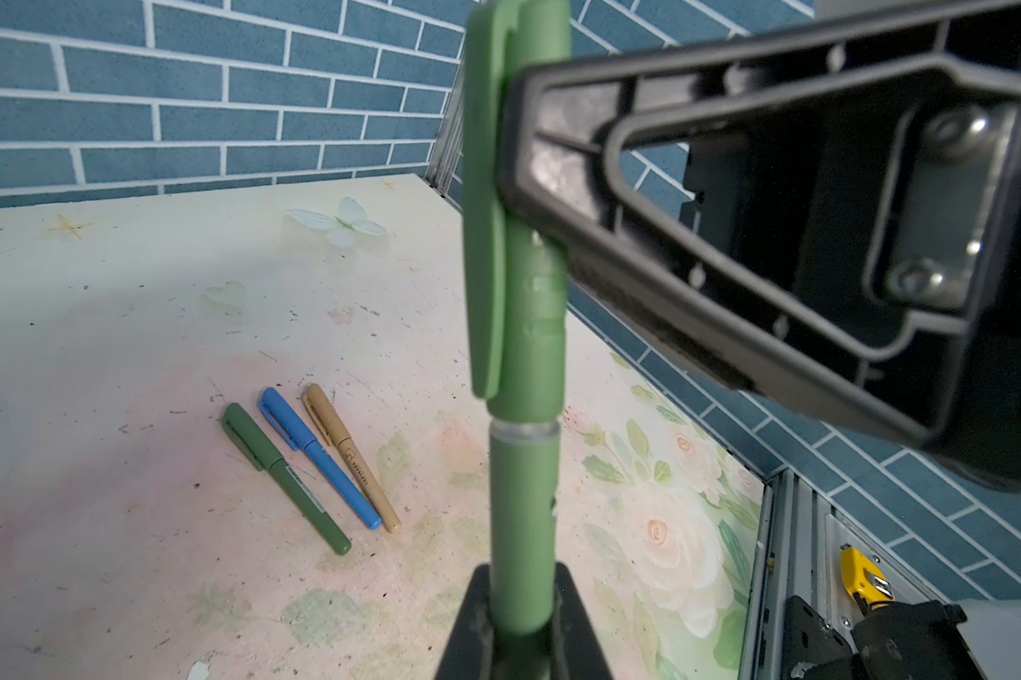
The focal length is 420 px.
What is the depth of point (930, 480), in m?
0.531
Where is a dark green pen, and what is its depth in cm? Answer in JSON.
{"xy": [240, 425], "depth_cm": 31.4}
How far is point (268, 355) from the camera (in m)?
0.372
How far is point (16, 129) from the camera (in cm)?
33.9
